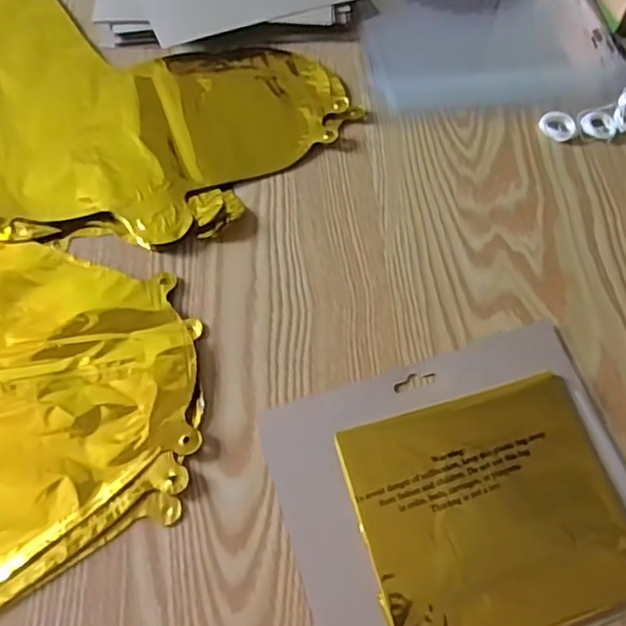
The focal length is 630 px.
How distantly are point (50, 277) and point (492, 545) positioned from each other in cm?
31.2

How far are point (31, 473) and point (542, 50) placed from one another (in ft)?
1.631

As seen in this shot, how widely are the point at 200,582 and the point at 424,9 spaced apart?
48.6cm

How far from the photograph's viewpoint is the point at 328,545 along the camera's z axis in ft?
1.119

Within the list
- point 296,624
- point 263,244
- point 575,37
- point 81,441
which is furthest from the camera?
point 575,37

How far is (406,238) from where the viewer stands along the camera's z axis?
43.5 centimetres

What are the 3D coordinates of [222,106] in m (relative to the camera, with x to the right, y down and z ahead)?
(-0.069, -0.158, 0.485)

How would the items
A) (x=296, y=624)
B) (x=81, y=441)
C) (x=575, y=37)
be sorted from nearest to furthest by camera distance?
(x=296, y=624) → (x=81, y=441) → (x=575, y=37)

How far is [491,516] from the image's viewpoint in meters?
0.340

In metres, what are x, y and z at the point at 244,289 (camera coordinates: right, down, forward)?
(-0.045, -0.016, 0.417)

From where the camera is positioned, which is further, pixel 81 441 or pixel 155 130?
pixel 155 130

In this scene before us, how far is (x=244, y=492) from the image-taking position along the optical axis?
1.170 ft

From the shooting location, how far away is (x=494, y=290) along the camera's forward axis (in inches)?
16.33

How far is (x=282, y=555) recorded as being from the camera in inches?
13.41

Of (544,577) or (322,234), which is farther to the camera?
(322,234)

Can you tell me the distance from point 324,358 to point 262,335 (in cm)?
4.2

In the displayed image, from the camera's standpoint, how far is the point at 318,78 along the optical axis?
50.0cm

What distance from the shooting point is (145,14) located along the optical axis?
523 mm

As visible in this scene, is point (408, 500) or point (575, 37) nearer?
point (408, 500)

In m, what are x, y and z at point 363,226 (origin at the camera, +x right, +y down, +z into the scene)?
(0.036, -0.061, 0.439)

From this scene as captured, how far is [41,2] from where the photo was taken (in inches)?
21.74

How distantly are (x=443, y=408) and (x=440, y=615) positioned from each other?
10.8 cm

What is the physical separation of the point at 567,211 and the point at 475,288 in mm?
99
